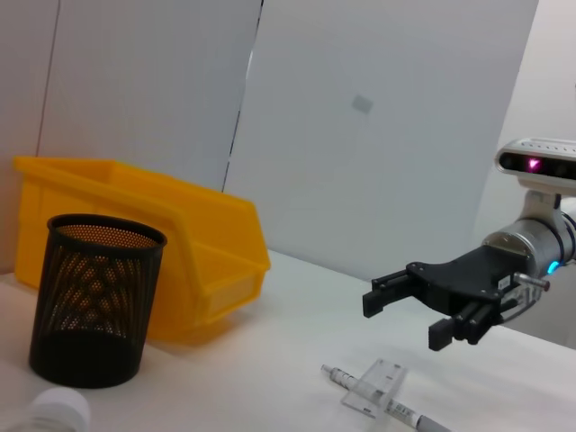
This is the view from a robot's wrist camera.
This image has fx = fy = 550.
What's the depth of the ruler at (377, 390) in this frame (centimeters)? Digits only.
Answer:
46.0
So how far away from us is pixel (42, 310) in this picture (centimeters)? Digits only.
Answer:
38.1
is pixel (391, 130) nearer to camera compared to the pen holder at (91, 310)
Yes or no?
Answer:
No.
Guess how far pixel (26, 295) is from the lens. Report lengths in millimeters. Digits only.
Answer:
511
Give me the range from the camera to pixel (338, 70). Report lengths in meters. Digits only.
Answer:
0.848
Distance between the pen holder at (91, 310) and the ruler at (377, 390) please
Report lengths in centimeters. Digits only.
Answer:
24.0
